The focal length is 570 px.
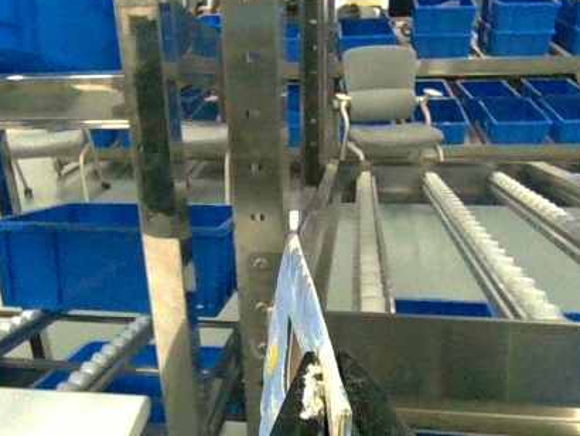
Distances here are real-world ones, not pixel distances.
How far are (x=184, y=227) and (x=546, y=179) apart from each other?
0.879m

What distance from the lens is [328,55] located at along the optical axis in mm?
1090

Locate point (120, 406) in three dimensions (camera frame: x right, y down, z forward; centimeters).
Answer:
(-18.7, 20.9, 61.3)

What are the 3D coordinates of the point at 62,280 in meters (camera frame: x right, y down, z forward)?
(-0.437, 0.122, 1.076)

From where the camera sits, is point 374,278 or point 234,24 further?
point 374,278

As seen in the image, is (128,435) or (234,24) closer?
(234,24)

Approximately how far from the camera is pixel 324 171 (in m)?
1.144

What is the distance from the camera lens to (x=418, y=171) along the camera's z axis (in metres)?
1.267

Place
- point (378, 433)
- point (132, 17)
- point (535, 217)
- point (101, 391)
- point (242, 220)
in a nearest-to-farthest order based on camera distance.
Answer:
1. point (378, 433)
2. point (132, 17)
3. point (242, 220)
4. point (101, 391)
5. point (535, 217)

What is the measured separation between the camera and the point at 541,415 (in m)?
0.459

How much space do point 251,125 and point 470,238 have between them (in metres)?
0.418

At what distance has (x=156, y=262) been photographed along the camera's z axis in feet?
1.824

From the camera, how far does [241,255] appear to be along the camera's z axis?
1.864 feet

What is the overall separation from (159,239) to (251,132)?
0.447 feet

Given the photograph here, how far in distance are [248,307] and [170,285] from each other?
85mm

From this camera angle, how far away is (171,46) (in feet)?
1.601

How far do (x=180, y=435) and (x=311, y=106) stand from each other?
66.6cm

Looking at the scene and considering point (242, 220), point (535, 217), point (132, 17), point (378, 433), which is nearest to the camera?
point (378, 433)

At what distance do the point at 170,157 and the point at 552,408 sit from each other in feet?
1.267

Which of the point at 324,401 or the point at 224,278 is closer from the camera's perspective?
the point at 324,401

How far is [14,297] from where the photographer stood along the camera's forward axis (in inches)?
43.18

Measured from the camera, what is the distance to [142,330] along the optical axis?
0.993 m

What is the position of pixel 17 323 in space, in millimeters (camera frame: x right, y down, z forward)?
(-499, 193, 1016)
